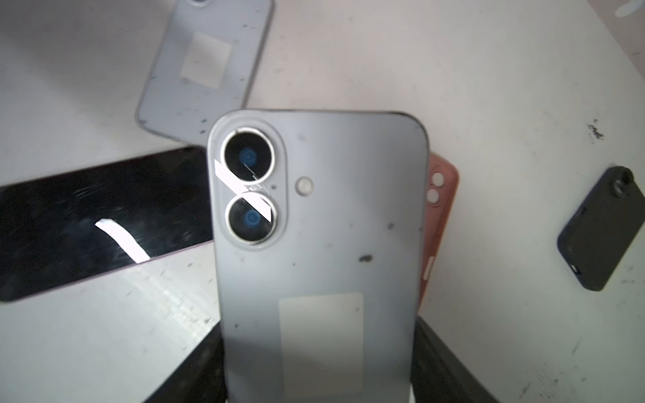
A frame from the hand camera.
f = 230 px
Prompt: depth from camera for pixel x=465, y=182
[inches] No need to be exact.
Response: 9

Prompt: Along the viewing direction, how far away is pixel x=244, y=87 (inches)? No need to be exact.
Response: 8

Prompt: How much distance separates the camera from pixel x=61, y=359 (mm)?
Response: 153

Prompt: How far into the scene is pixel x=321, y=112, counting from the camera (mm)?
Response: 70

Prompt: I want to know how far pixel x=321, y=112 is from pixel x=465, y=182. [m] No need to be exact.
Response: 0.23

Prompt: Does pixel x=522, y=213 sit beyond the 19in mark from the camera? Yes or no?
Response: no

